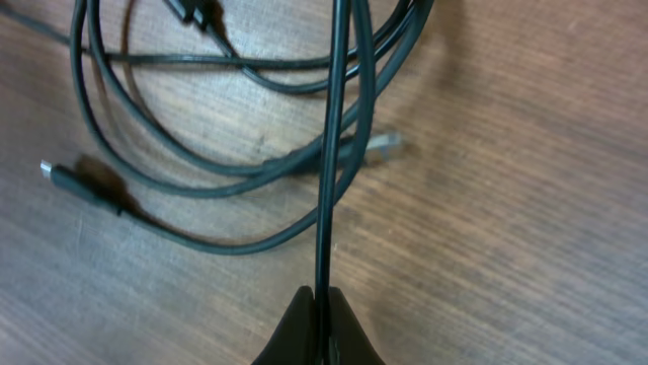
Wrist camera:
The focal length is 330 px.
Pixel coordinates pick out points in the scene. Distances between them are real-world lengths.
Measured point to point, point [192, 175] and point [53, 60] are 0.089 m apart.
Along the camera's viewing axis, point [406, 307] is 0.122 m out.
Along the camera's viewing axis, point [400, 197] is 0.118 m out.
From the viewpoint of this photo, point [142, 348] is 0.154 m away.
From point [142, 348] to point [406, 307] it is 0.125 m.
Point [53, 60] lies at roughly 0.151 m from the camera.
